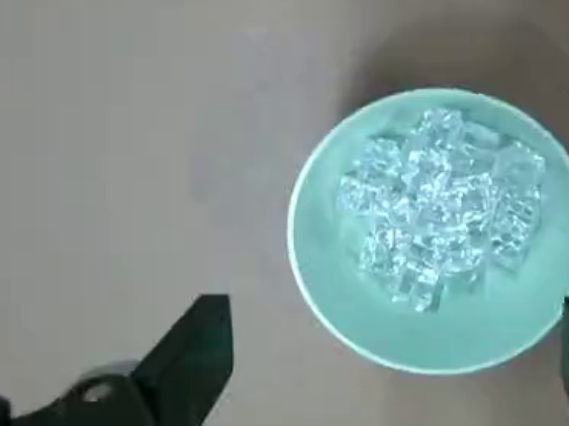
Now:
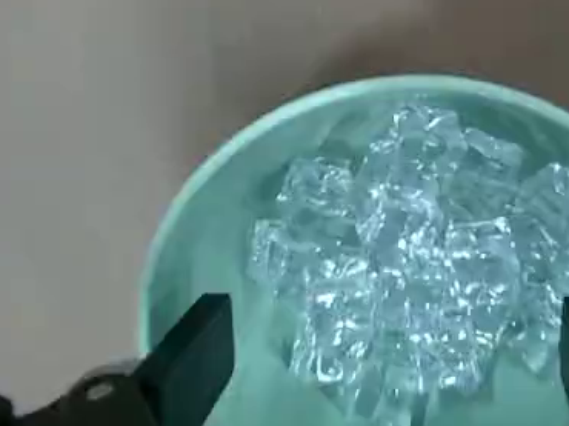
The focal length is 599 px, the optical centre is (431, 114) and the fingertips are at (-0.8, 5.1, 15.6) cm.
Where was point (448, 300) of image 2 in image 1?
[454, 224]
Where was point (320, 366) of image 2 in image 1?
[377, 265]
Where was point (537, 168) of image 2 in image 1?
[507, 143]
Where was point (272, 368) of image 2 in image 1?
[349, 265]
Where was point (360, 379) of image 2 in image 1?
[401, 274]
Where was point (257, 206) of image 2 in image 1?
[344, 164]
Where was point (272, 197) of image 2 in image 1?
[353, 159]
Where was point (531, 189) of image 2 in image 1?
[503, 156]
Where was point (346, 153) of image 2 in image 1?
[396, 133]
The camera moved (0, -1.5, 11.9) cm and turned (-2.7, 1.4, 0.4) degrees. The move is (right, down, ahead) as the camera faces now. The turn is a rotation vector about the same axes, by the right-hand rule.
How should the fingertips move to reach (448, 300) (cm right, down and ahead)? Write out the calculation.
In image 1: (454, 224)
Lens distortion: small
With the camera's turn undone = (454, 224) rotated by (2.7, -1.4, -0.4) degrees = (440, 195)
Parallax in y = 195 - 300 = -105 px
Pixels from centre = 195 - 114 = 81 px
Depth = (focal length × move down - pixels from centre × move ahead) / parallax = (599 × (-1.5) - 81 × 11.9) / (-105) = (-898.5 - 963.9) / (-105) = -1862.4 / (-105) = 17.7 cm
Right of the camera = (x - centre x) × depth / focal length = (448 - 431) × 17.7 / 599 = 0.5 cm
Down from the camera = (y - centre y) × depth / focal length = (300 - 114) × 17.7 / 599 = 5.5 cm
Offset = (right, down, depth) - fingertips = (0.5, 5.5, 17.7) - (-0.8, 5.1, 15.6) = (1.3, 0.4, 2.1) cm
Would the fingertips close on that exact spot? no
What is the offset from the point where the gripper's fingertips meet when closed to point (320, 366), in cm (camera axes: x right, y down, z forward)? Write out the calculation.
In image 1: (377, 265)
Lens distortion: small
With the camera's turn undone = (377, 265) rotated by (2.7, -1.4, -0.4) degrees = (364, 236)
Parallax in y = 236 - 366 = -130 px
Pixels from centre = 236 - 114 = 122 px
Depth = (focal length × move down - pixels from centre × move ahead) / parallax = (599 × (-1.5) - 122 × 11.9) / (-130) = (-898.5 - 1451.8) / (-130) = -2350.3 / (-130) = 18.1 cm
Right of the camera = (x - centre x) × depth / focal length = (320 - 431) × 18.1 / 599 = -3.4 cm
Down from the camera = (y - centre y) × depth / focal length = (366 - 114) × 18.1 / 599 = 7.6 cm
Offset = (right, down, depth) - fingertips = (-3.4, 7.6, 18.1) - (-0.8, 5.1, 15.6) = (-2.6, 2.5, 2.5) cm
Would the fingertips close on that exact spot? no
